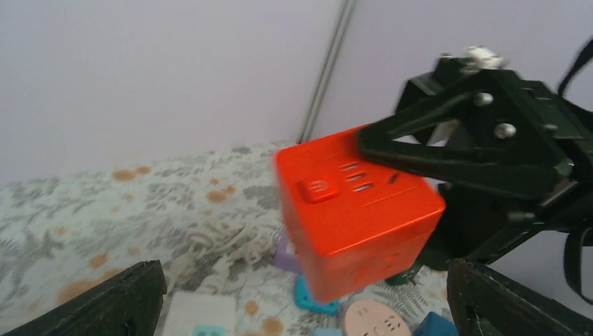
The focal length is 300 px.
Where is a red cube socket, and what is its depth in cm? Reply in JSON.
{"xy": [363, 209], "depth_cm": 12.4}
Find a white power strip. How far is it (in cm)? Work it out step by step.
Position in the image: (201, 316)
Opposite edges: (168, 313), (234, 313)
Span in the image = 234 - 168 = 66 px
Physical span: about 7.7 cm
Depth = focal length * physical span / span in the image = 300 * 7.7 / 66 = 35.0 cm
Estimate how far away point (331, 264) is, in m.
0.120
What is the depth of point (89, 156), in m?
0.547
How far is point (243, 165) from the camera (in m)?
0.744
